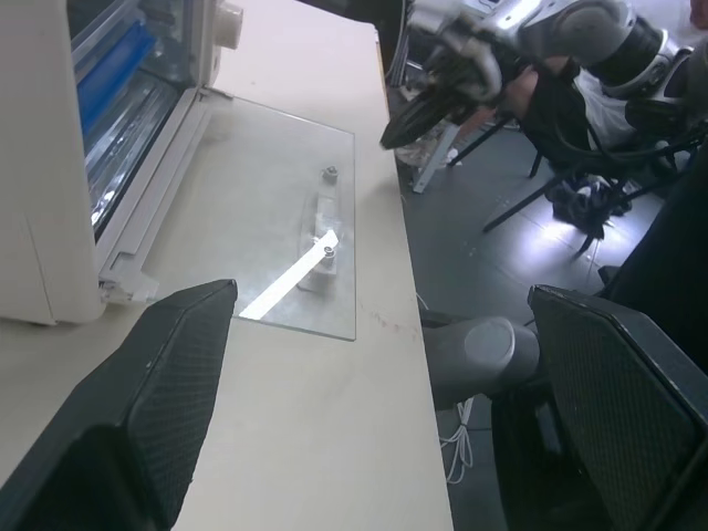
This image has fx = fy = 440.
Estimate how far from the lens pixel (624, 83) is. Tell me briefly.
About 15.0 inches.
Estimate depth: pixel (131, 189). Tell me briefly.
It's 10.8 inches away.
Camera distance of pixel (323, 196)? Tell me briefly.
Around 14.6 inches.
Find the distance between pixel (339, 260) and the camera. Tell me briefly.
Pixel (339, 260) sits about 12.9 inches away.
Would you say pixel (352, 272) lies more than 30 inches from where the camera is?
No.
distance camera pixel (394, 253)
Tell me briefly.
The depth is 13.7 inches.
Any idea how far pixel (352, 272) is from pixel (624, 83)? Tell me briefly.
Just about 11.8 inches.
